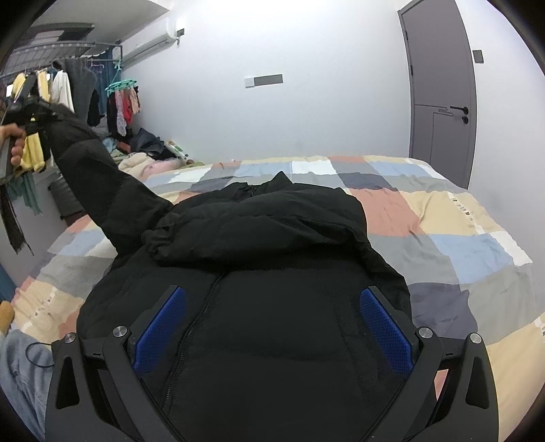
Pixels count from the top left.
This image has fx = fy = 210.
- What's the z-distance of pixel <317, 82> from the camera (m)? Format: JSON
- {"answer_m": 1.483}
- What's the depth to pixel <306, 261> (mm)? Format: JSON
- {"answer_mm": 335}
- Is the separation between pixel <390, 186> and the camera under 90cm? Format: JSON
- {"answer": true}
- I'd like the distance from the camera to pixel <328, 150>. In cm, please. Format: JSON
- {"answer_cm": 181.1}
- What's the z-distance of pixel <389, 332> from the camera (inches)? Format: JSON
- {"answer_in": 2.9}
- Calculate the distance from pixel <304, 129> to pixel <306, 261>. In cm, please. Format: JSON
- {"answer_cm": 171.4}
